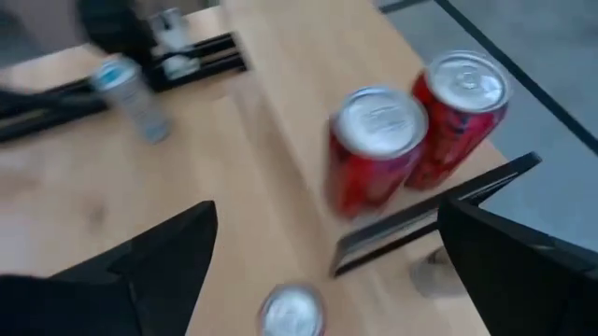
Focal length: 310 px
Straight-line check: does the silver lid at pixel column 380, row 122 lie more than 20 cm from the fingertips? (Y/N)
N.
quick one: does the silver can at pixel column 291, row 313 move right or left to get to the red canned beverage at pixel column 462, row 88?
right
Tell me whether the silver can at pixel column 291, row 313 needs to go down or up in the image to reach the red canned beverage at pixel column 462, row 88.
up
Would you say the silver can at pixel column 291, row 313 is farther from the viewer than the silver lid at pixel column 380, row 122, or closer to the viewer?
farther
